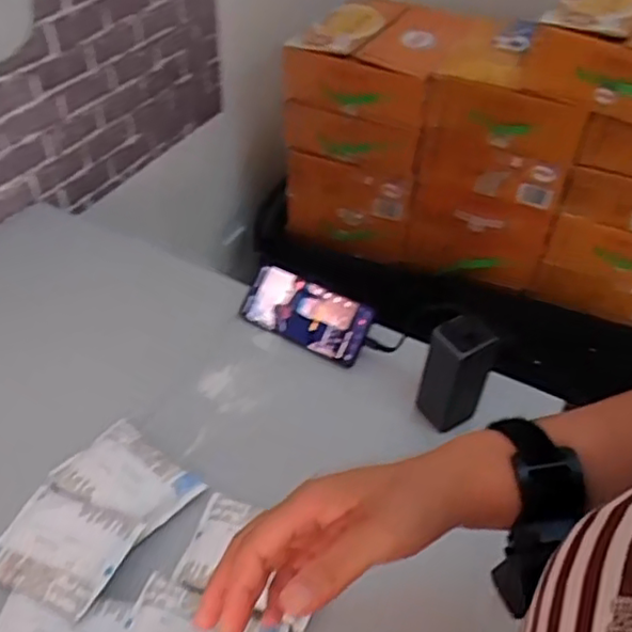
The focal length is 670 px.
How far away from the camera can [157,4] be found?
1.102 meters

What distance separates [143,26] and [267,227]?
0.525 meters

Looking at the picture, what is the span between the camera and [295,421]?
75.4cm

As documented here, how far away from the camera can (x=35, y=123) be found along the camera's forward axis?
0.978 meters

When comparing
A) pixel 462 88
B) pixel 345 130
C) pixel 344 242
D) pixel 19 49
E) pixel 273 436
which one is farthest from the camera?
pixel 344 242

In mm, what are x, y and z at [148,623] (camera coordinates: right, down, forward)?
(-140, 258, 562)

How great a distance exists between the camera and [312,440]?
744 mm

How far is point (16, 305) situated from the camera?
1117mm

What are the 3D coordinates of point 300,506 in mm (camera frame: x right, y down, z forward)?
(-8, 102, 358)

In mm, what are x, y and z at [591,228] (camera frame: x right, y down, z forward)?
(500, -158, 1222)

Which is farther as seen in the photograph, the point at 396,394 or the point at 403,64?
the point at 403,64

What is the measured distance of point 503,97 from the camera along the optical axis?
1.128 meters

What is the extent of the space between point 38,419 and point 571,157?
1025 mm

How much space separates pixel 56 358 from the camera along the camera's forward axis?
1.166 m

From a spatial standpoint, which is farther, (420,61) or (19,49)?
(420,61)

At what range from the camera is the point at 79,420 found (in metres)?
1.198

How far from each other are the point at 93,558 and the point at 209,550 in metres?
0.103

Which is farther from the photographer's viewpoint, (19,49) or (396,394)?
(19,49)

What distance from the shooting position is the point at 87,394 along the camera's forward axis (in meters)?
1.192

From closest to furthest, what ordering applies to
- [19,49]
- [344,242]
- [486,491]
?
[486,491], [19,49], [344,242]

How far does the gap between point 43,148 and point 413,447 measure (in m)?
0.702

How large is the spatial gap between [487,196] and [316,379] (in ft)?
2.165

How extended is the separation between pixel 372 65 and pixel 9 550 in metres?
0.933
